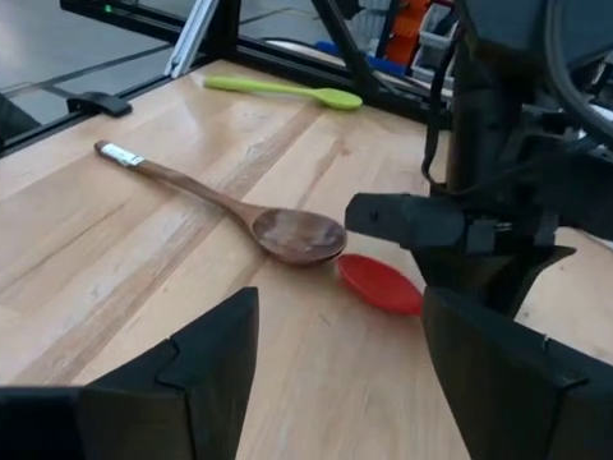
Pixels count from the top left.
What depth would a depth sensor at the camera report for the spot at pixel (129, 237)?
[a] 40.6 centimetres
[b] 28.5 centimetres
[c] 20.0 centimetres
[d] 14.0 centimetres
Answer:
b
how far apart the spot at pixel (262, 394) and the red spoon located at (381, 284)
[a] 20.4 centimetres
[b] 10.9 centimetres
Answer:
b
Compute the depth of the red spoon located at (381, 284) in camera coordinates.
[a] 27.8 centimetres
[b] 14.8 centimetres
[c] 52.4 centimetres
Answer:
a
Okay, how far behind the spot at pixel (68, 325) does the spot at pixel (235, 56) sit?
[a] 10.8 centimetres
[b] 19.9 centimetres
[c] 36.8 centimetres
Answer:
c
